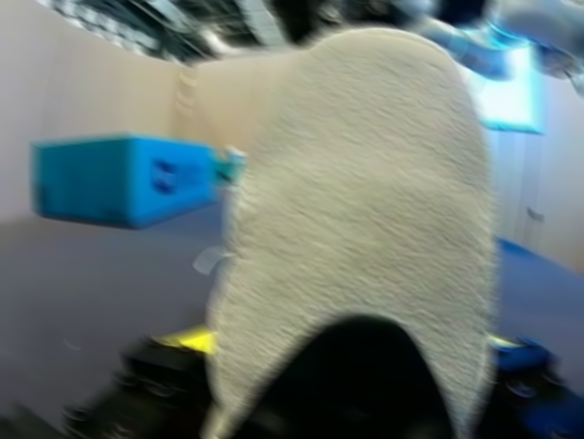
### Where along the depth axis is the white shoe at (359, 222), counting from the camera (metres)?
around 0.05 meters

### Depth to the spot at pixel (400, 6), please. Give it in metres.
around 0.40 meters

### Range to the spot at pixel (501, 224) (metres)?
around 1.95 meters

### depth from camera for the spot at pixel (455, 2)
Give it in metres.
around 2.84 meters

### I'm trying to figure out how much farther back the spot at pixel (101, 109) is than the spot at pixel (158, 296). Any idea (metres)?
around 1.68 meters

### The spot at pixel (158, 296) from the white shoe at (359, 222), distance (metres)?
around 0.21 meters

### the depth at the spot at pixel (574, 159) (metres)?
around 1.60 meters

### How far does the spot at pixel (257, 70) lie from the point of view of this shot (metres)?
around 2.39 meters

